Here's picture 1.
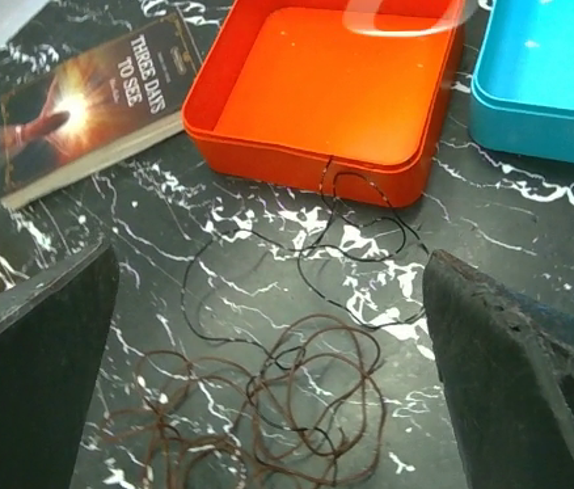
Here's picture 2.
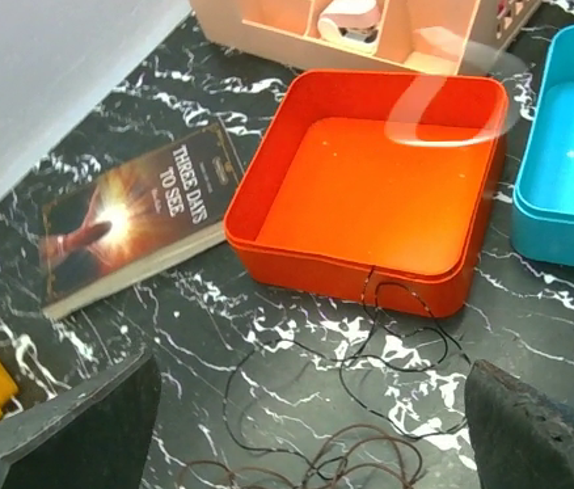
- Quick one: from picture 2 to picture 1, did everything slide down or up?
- Up
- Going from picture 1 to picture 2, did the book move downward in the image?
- Yes
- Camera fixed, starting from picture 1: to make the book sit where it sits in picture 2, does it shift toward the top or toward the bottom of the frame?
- Toward the bottom
